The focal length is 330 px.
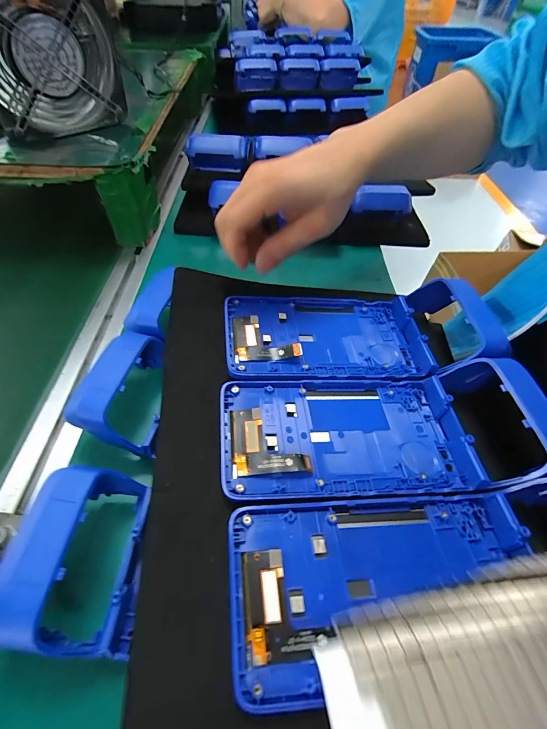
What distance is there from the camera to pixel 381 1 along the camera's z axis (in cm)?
74.4

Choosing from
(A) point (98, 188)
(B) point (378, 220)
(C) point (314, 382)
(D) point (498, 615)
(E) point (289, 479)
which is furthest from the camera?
(B) point (378, 220)

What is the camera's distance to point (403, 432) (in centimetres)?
25.6

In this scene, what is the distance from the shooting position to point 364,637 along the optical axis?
0.435ft

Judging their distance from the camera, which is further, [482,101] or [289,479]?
[482,101]

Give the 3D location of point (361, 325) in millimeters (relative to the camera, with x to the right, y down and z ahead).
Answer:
(79, -38, 309)

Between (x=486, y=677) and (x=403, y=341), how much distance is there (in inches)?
8.69

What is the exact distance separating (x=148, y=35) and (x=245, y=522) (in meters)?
1.142

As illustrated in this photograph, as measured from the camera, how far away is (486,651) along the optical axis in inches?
5.31

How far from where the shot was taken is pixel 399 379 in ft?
0.918

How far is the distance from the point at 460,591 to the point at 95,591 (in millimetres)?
199

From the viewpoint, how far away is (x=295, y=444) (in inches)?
9.32

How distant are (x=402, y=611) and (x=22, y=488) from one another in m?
0.254

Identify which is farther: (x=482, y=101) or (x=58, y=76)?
(x=58, y=76)

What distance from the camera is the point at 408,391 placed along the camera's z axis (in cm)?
27.5

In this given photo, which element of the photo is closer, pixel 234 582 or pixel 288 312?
pixel 234 582

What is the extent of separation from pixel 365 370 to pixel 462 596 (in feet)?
0.515

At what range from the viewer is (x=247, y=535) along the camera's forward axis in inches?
7.98

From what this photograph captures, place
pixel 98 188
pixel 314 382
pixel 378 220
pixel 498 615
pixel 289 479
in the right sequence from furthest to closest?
pixel 378 220, pixel 98 188, pixel 314 382, pixel 289 479, pixel 498 615

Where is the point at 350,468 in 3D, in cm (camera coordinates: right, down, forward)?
(4.9, 6.6, 23.4)

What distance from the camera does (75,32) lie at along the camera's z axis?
301mm

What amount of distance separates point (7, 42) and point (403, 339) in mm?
485

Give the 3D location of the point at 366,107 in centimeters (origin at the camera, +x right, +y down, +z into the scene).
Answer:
(19.5, -54.2, 65.4)
